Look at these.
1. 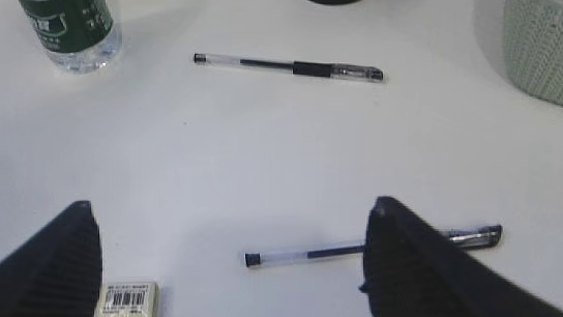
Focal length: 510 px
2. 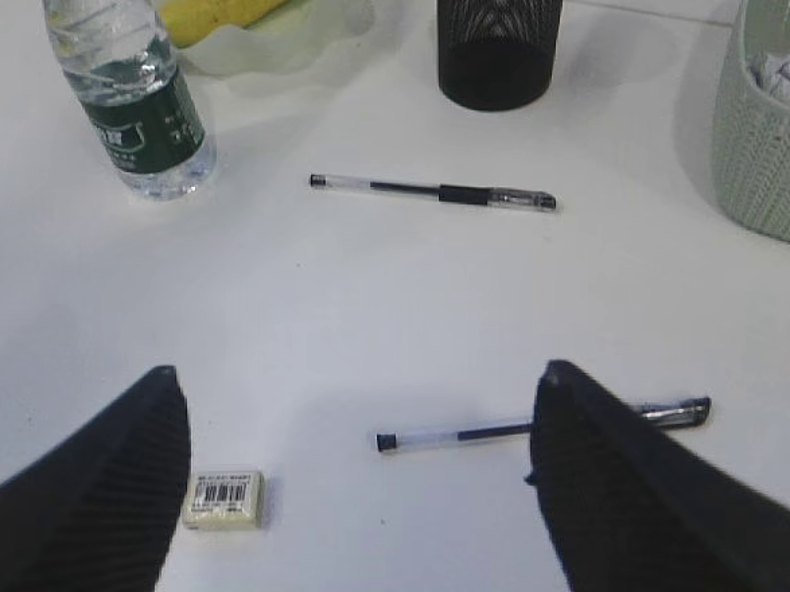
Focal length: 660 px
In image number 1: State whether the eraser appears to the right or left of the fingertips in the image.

left

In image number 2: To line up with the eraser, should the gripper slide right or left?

left

